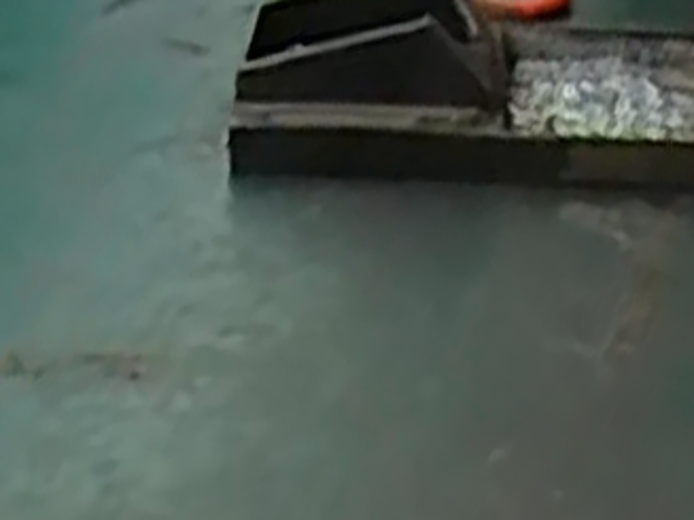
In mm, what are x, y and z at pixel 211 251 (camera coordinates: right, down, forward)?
(-40, -3, 453)

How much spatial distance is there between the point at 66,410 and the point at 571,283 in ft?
0.478

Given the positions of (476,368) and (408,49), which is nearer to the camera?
(476,368)

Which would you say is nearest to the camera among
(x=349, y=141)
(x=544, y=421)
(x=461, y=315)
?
(x=544, y=421)

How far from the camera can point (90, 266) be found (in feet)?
1.447

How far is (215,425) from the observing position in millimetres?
387

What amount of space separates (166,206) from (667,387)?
166 mm

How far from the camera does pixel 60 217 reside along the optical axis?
460 millimetres

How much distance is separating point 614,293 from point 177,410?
0.127 meters

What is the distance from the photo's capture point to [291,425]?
38.6 centimetres

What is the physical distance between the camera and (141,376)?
404 mm

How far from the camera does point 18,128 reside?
1.649 feet

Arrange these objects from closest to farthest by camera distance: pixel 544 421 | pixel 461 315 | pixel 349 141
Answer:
1. pixel 544 421
2. pixel 461 315
3. pixel 349 141

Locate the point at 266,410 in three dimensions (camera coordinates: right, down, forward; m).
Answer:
(-0.020, 0.038, 0.391)

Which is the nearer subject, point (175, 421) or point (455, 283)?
point (175, 421)

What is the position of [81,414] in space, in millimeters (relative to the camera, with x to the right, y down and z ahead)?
(-68, 39, 393)

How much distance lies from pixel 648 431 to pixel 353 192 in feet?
0.425

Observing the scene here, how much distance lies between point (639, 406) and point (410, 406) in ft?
0.191

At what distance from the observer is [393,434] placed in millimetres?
384

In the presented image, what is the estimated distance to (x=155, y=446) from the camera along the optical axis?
38.2 cm

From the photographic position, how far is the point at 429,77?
18.67 inches

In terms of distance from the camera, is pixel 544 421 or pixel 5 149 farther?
pixel 5 149

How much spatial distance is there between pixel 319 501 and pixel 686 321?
120 mm
